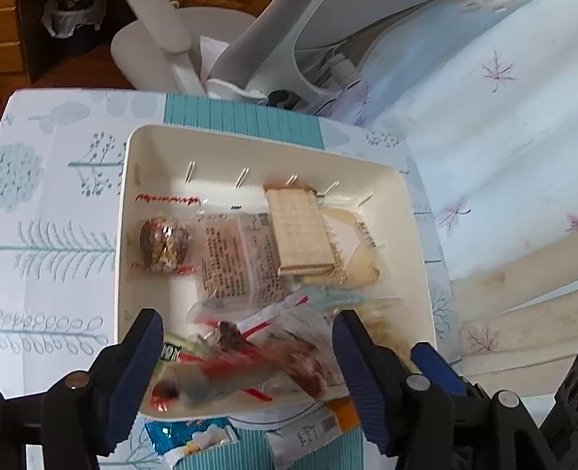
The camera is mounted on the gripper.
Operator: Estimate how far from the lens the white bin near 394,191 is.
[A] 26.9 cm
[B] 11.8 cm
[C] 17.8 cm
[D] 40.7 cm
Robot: D
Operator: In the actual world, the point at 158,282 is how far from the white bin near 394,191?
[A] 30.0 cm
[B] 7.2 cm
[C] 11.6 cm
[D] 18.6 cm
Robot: A
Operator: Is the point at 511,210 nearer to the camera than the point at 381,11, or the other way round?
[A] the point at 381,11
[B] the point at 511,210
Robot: B
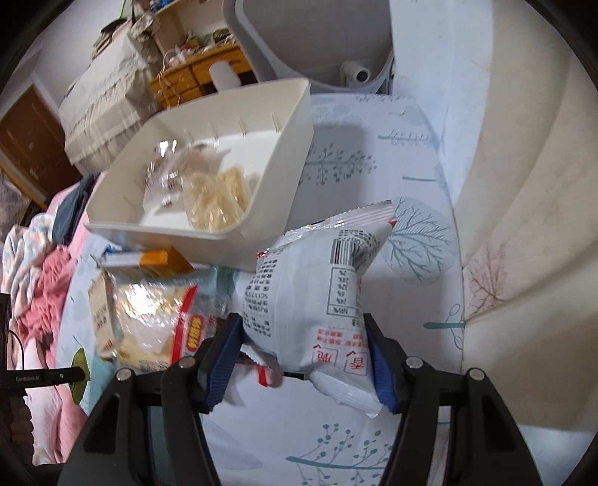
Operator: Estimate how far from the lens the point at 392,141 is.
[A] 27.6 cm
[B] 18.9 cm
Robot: A
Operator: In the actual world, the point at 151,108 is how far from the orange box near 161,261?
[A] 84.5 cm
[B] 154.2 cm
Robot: B
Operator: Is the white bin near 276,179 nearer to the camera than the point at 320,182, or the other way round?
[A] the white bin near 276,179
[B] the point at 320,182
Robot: A
